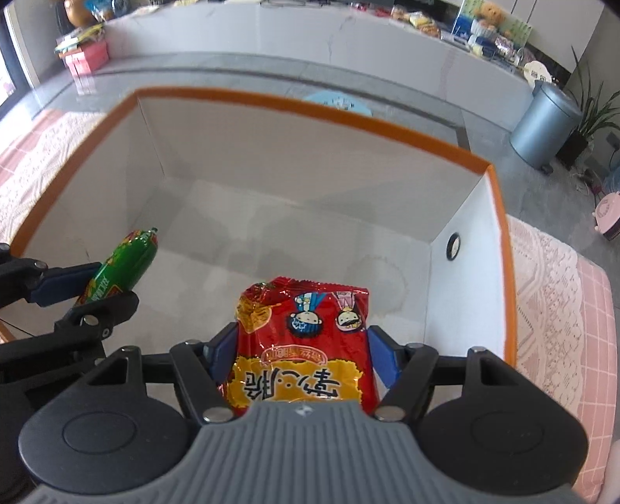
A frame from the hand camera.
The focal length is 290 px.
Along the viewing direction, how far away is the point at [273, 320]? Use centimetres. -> The distance between the lens and the point at [273, 320] is 13.5 centimeters.
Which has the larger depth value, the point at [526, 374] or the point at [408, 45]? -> For the point at [526, 374] versus the point at [408, 45], the deeper object is the point at [408, 45].
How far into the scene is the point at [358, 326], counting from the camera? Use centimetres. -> The distance from the camera to the point at [358, 326] is 13.5 centimeters.
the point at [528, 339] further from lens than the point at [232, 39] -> No.
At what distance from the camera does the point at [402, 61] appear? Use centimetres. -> The camera depth at the point at [402, 61] is 109.8 centimeters.
